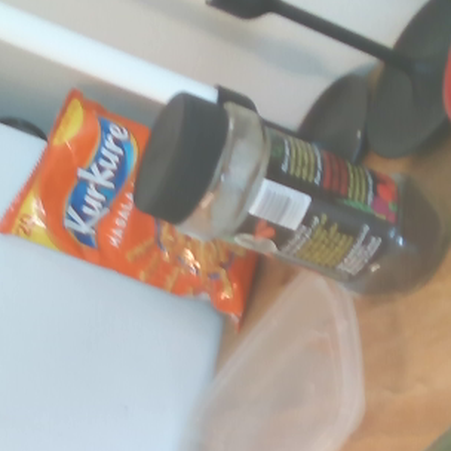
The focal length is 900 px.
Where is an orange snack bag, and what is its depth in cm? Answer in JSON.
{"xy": [73, 206], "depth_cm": 67.0}
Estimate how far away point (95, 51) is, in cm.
59.5
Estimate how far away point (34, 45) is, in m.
0.61
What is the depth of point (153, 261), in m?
0.68
